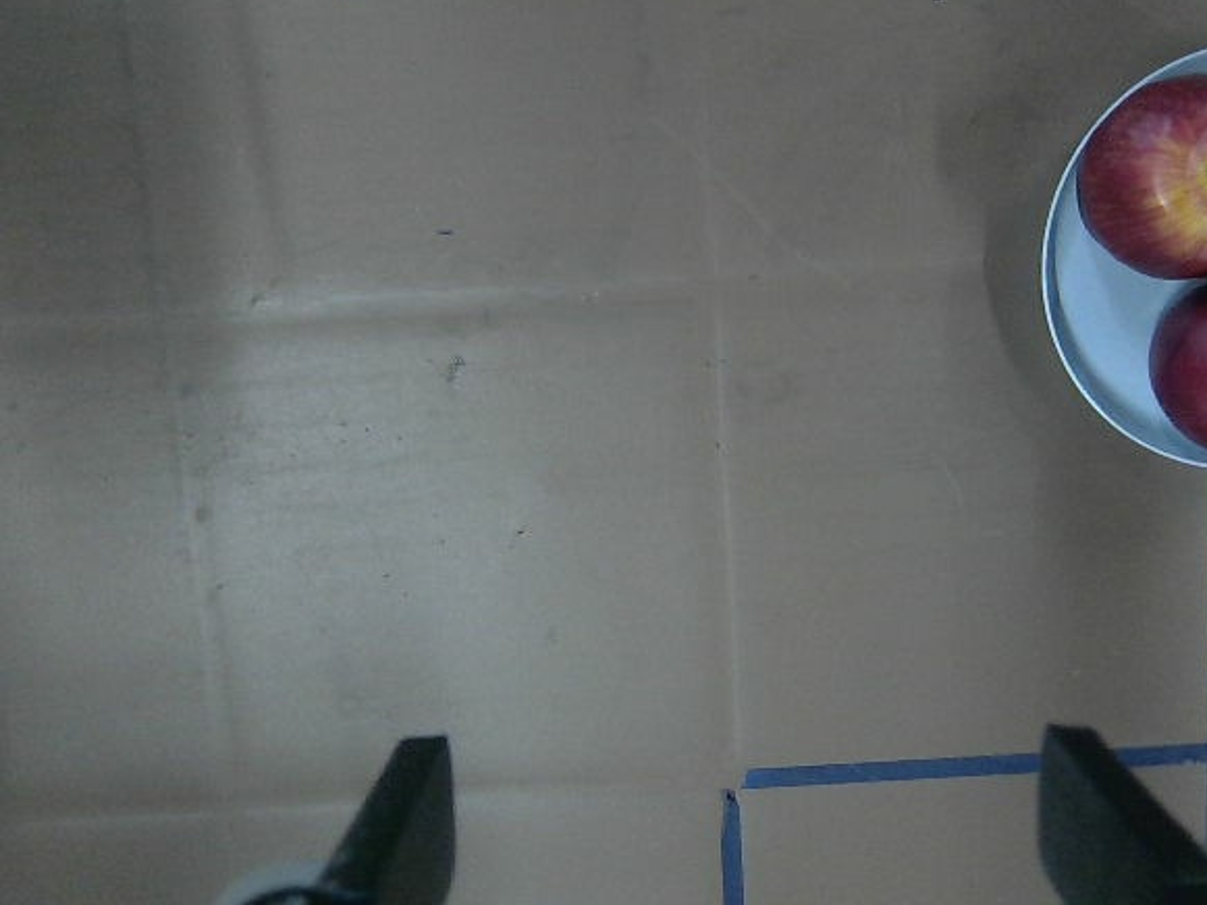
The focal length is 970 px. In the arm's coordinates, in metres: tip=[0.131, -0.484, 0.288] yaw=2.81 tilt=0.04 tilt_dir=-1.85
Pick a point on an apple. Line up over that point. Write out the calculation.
Apple: pixel (1189, 179)
Going straight down, the gripper lands at: (702, 495)
Gap right in the image ≈ 0.181 m
Gap up in the image ≈ 0.127 m
Image right, in the arm's axes = (cos(yaw), sin(yaw)) = (cos(2.81), sin(2.81)) = (-0.946, 0.326)
Image up, in the arm's axes = (-sin(yaw), cos(yaw)) = (-0.326, -0.946)
Move = gap right · image right + gap up · image up = 0.181 · (-0.946, 0.326) + 0.127 · (-0.326, -0.946) = (-0.213, -0.061) m
New position = tip + move = (0.131, -0.484) + (-0.213, -0.061) = (-0.082, -0.545) m
Length of the move = √((-0.213)² + (-0.061)²) = 0.222 m
Lined up before moving (within 0.02 m)? 0.222 ≥ 0.02, so no
